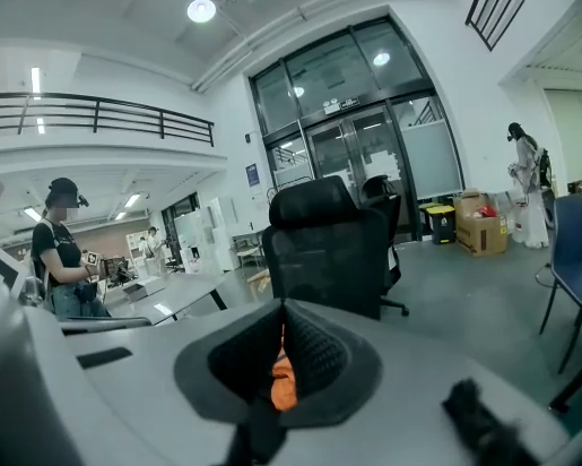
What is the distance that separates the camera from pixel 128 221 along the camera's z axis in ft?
14.16

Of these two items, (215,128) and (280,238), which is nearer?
(280,238)

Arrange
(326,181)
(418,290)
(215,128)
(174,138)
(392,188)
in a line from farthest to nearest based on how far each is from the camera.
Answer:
(215,128), (174,138), (418,290), (392,188), (326,181)

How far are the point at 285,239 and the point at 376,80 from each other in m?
3.55

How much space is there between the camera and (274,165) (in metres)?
3.60

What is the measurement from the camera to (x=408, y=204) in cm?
263.4

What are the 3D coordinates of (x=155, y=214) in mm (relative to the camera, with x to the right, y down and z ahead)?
(-4878, -598, 5133)

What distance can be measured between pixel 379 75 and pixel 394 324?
3834 mm

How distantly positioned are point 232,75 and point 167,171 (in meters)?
2.88

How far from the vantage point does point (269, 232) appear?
77.0cm

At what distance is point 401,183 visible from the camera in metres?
2.60

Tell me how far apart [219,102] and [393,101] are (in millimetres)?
3952

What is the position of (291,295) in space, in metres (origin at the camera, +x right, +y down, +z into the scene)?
(0.001, 0.266, 0.710)

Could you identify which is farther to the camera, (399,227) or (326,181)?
(399,227)

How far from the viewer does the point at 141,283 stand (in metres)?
0.95

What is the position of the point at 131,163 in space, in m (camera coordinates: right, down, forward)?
(-2.552, -1.070, 1.977)

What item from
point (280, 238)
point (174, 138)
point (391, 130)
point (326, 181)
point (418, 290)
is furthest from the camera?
point (174, 138)

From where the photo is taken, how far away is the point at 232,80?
3.14m

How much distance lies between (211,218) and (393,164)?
4.00 m

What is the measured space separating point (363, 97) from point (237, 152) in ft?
9.27

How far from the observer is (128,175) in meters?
2.65

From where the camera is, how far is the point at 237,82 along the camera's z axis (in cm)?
309.7

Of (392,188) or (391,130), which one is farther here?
(391,130)
